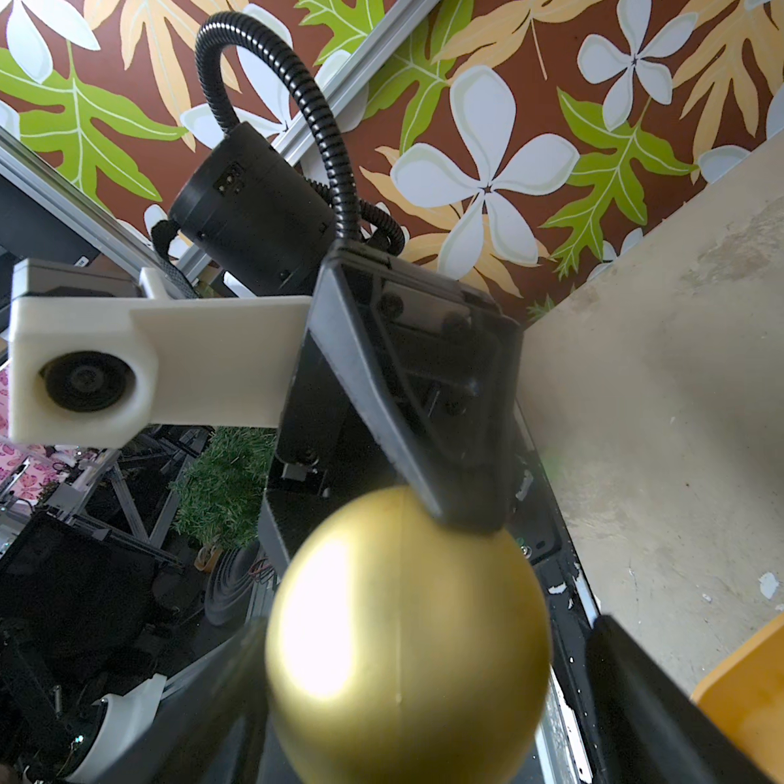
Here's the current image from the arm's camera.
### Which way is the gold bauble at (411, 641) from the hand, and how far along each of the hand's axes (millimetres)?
left 3 millimeters; up 18 millimeters; back 13 millimeters

